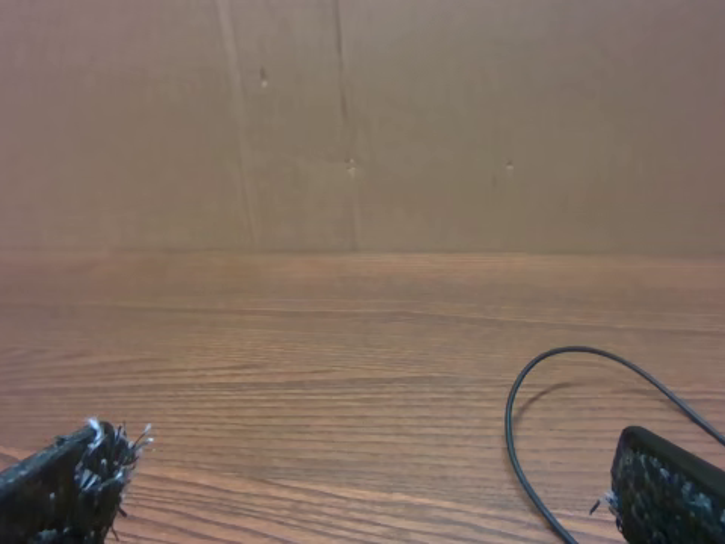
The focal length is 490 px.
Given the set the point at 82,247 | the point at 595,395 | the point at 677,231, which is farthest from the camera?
the point at 82,247

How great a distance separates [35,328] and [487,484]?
1.654 ft

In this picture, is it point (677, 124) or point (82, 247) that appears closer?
point (677, 124)

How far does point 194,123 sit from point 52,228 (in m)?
0.313

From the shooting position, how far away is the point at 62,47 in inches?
25.10

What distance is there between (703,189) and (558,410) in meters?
0.357

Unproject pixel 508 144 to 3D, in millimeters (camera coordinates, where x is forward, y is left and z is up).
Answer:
(565, -170, 149)

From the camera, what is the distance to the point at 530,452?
325 mm

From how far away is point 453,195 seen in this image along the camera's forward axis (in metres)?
0.603

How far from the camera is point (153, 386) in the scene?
16.92 inches

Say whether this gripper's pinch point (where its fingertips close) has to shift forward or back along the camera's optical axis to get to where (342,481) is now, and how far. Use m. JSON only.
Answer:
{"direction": "forward", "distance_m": 0.224}

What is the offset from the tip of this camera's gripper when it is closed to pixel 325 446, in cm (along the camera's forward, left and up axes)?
(25.3, 2.8, -8.9)

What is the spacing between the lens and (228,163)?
653 mm

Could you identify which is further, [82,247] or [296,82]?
[82,247]

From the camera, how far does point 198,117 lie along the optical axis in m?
0.636

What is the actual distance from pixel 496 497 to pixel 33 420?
36.4cm

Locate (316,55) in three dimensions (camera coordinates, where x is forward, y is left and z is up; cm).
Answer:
(57.3, 5.4, 25.4)

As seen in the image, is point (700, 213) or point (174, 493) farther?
point (700, 213)

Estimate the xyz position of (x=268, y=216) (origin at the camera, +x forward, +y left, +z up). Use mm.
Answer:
(671, 128, 75)

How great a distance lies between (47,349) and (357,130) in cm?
41.2

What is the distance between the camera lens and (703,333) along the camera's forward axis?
42.6 centimetres

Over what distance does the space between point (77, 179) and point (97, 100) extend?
124mm

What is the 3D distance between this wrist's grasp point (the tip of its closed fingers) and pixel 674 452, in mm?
52

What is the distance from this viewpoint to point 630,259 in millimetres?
572

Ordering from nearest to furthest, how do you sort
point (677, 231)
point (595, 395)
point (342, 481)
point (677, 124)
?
1. point (342, 481)
2. point (595, 395)
3. point (677, 124)
4. point (677, 231)

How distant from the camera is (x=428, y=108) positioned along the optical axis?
1.867 feet

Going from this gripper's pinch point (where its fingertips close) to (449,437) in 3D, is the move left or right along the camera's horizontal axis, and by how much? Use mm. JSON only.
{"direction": "right", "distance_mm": 59}
